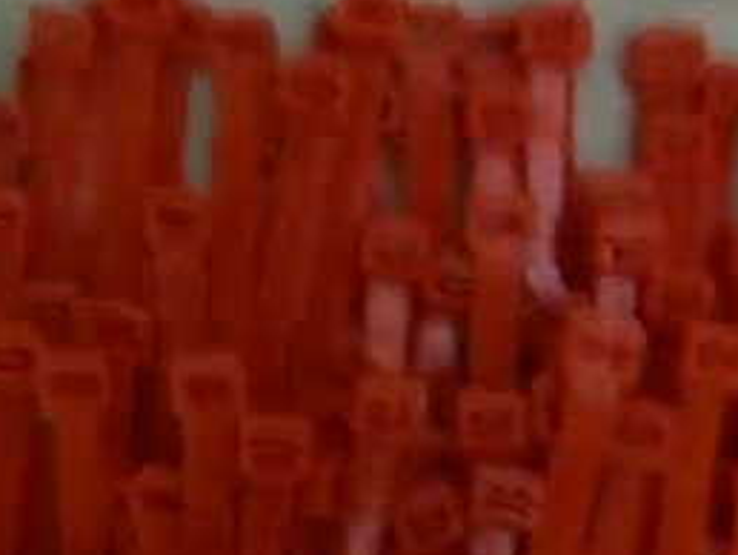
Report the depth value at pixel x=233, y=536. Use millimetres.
Close to 145mm.
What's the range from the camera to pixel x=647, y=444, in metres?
Its depth is about 0.152m.
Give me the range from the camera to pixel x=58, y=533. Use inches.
Roughly 5.7in.
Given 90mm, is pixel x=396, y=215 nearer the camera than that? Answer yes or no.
no
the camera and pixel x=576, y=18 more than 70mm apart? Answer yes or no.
yes
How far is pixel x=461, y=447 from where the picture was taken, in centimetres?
About 15.0cm from the camera.
